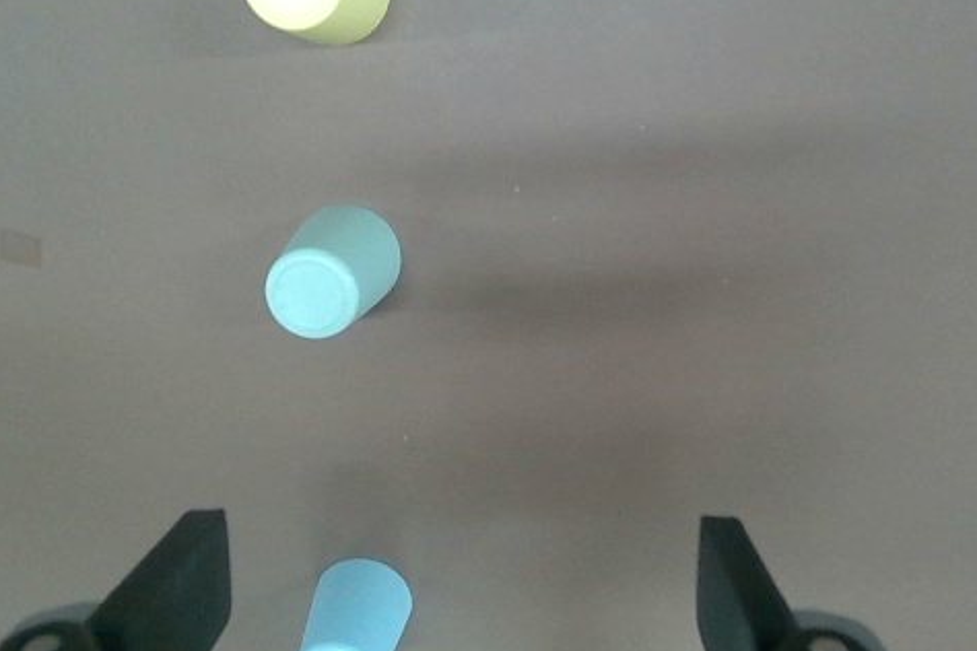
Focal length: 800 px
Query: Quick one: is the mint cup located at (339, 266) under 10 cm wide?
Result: yep
